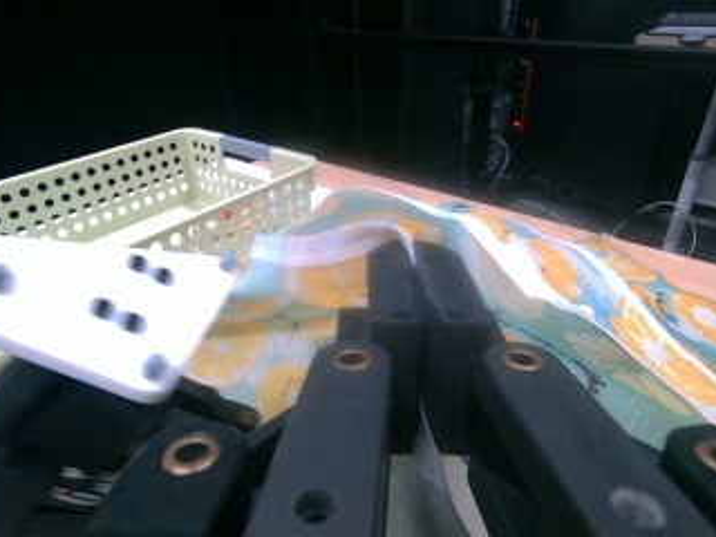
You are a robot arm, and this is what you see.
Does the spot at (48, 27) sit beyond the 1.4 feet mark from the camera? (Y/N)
Y
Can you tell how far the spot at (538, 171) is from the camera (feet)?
The spot at (538, 171) sits 6.2 feet from the camera.
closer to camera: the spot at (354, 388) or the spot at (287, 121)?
Of the spot at (287, 121) and the spot at (354, 388), the one nearer the lens is the spot at (354, 388).
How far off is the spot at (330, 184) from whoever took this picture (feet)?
The depth of the spot at (330, 184) is 2.0 feet.
